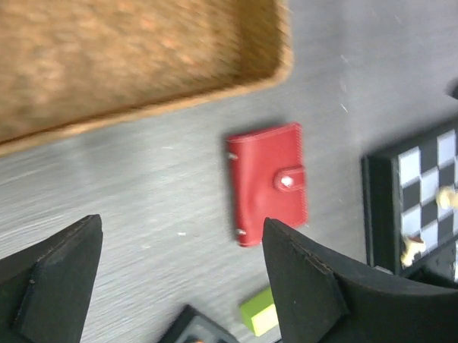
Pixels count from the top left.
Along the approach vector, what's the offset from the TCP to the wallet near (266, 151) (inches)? approximately 5.1 inches
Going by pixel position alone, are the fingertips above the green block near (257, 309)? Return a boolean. true
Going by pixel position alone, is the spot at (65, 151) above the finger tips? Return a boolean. true
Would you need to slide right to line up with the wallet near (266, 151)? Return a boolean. true
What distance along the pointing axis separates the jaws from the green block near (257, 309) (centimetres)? approximately 3.3 centimetres
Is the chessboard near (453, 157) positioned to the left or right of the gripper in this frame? right
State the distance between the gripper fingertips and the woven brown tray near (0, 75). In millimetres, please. approximately 162 millimetres
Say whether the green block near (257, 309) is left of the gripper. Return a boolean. false
